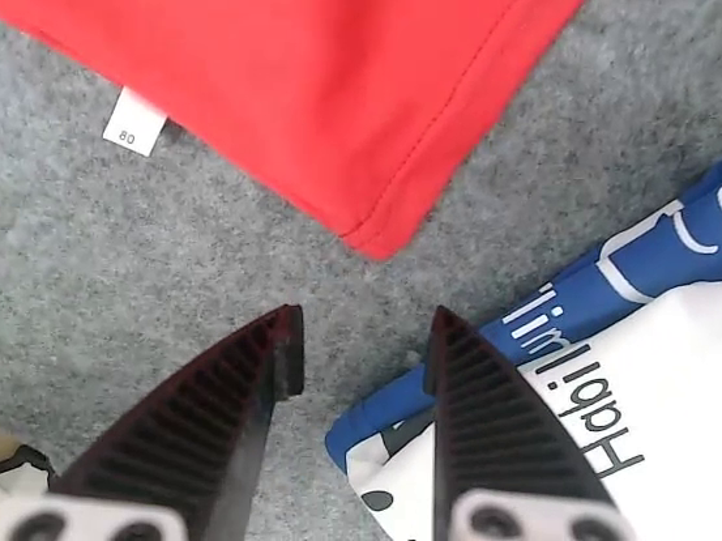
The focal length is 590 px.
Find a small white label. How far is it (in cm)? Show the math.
Position in the image: (132, 123)
Edges: (123, 147), (146, 101)
Apparent size = √((146 − 123)² + (147 − 101)²) = 51 px
True size ≈ 1.6 cm
Depth = focal length × true size / apparent size = 590 × 1.6 / 51 = 18.5 cm
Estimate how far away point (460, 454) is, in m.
0.088
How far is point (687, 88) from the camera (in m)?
0.182
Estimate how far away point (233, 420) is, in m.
0.096
